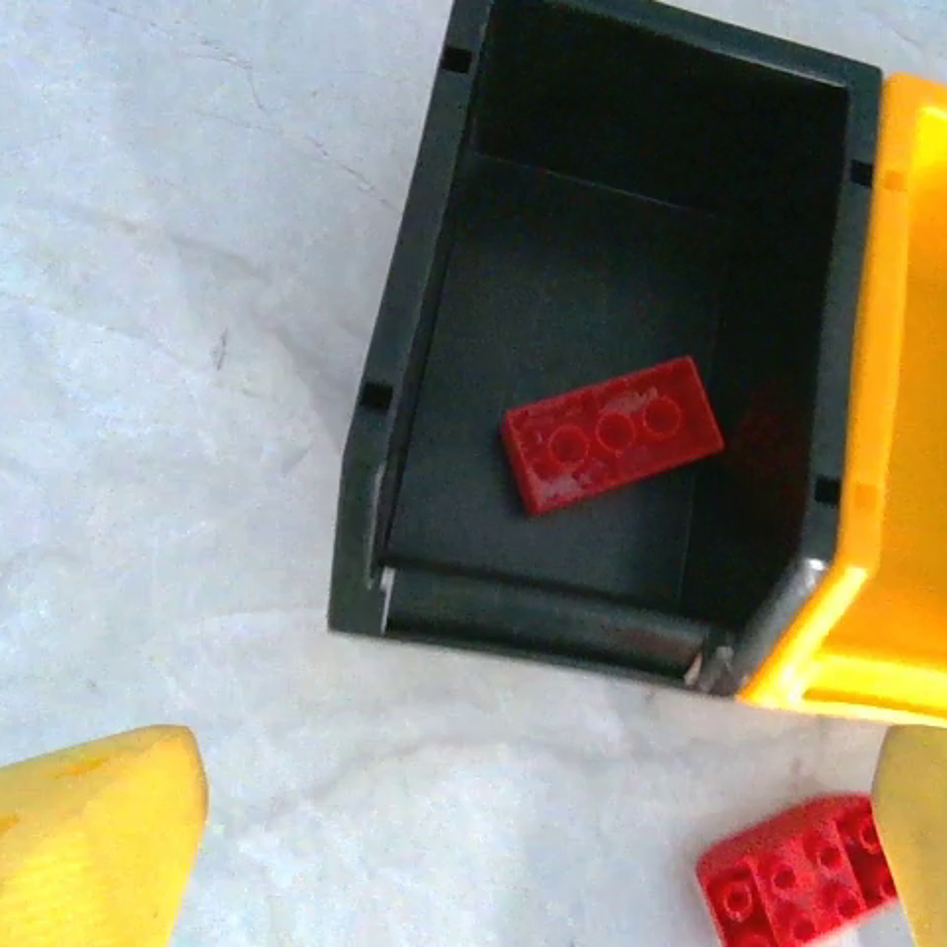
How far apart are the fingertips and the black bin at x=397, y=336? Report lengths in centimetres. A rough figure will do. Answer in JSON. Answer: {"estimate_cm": 12}
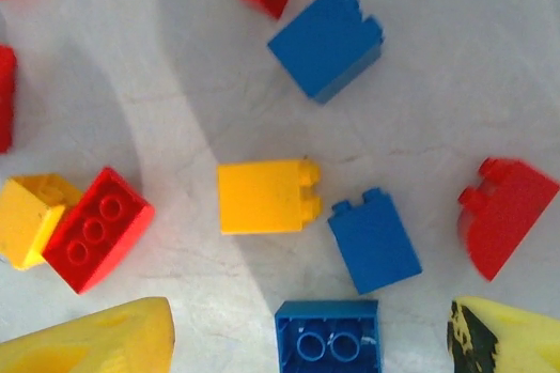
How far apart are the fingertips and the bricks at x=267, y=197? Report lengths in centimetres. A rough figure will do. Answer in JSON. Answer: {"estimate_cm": 10}
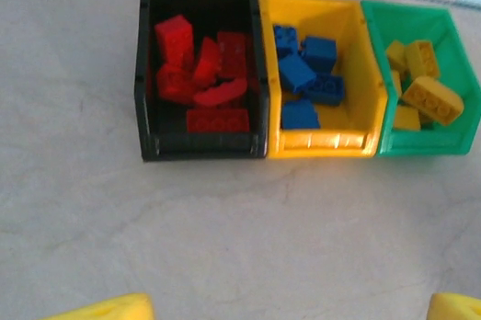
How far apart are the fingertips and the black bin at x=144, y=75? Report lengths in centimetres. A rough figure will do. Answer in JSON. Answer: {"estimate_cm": 29}
